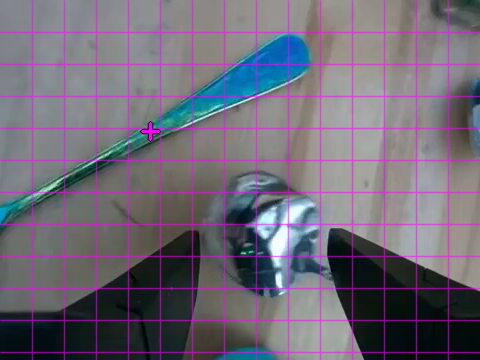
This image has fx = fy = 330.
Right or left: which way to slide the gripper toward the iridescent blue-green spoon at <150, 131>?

Left

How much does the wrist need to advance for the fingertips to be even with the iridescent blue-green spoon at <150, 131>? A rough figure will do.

10 mm

